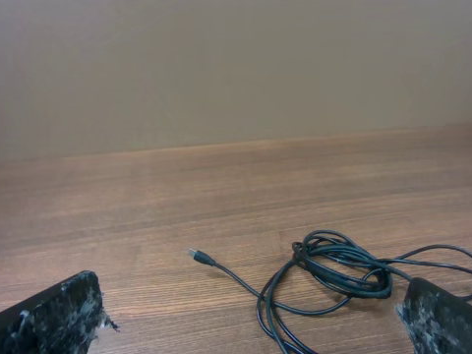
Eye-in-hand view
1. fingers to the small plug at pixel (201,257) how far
25.3 cm.
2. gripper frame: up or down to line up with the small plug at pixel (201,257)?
Down.
